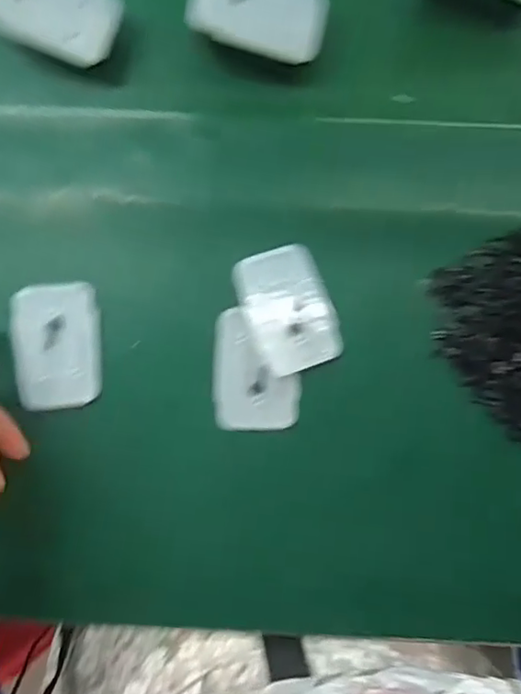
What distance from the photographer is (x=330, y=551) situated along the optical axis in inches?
17.15

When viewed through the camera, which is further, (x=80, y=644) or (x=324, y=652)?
(x=80, y=644)

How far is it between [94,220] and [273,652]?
0.271 m

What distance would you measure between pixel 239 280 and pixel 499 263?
14.9cm

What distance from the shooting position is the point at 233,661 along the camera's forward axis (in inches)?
12.82

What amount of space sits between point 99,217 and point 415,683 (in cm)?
28.9

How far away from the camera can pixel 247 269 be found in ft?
1.074

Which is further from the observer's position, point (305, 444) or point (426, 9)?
point (305, 444)

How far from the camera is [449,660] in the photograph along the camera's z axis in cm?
34.4

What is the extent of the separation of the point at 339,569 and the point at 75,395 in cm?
23.5

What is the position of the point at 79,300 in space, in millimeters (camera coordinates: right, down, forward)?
(-104, -27, 336)

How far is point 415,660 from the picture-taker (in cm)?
34.2

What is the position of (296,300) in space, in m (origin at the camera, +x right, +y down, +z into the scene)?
(0.021, -0.027, 0.331)

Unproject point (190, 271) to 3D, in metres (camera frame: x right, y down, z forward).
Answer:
(-0.048, -0.052, 0.397)

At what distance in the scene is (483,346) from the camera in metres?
0.325

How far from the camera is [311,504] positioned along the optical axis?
442 millimetres

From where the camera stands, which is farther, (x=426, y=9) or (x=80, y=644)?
(x=80, y=644)

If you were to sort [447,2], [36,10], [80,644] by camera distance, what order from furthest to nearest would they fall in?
[80,644] → [447,2] → [36,10]

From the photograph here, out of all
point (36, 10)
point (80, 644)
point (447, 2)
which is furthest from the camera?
point (80, 644)

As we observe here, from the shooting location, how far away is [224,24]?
30.5 centimetres

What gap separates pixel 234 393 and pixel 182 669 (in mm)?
160

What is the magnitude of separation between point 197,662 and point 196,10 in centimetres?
35.6

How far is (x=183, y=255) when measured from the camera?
384 millimetres
